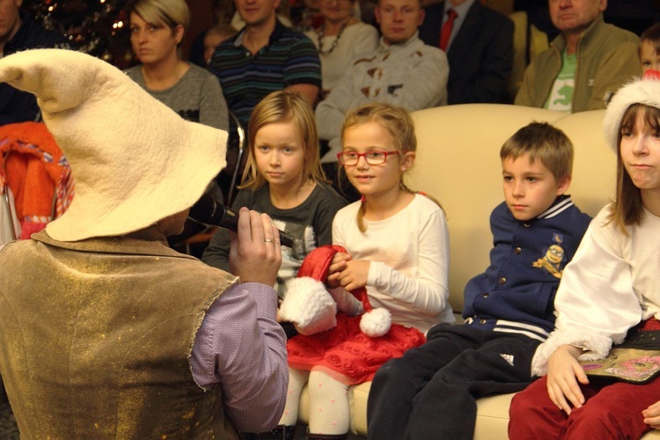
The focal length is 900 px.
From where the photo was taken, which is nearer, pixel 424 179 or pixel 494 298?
pixel 494 298

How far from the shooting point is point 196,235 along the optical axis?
3.54 meters

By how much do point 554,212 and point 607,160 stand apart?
323 millimetres

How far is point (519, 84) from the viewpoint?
13.5ft

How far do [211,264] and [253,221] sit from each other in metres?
1.41

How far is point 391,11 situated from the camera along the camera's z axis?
3914mm

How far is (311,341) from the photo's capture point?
2.63m

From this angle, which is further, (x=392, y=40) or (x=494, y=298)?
(x=392, y=40)

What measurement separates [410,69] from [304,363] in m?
1.67

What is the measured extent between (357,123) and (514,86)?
1.57 meters

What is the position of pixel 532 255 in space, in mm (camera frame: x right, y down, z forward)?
(564, 99, 2498)

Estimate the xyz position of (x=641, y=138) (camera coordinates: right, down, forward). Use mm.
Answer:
(732, -192, 2115)

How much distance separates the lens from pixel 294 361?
8.48ft

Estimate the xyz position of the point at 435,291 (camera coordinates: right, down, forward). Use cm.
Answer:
(31, 21, 263)

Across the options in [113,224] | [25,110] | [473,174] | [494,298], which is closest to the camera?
[113,224]

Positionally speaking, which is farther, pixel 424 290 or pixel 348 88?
pixel 348 88

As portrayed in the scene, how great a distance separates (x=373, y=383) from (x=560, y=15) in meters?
1.95

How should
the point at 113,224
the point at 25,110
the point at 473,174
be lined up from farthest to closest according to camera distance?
the point at 25,110
the point at 473,174
the point at 113,224

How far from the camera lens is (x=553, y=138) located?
2.52 m

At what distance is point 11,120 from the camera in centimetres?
346

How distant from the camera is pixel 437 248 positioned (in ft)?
8.79

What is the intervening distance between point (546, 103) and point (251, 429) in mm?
2416

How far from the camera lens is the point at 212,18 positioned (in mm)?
5402
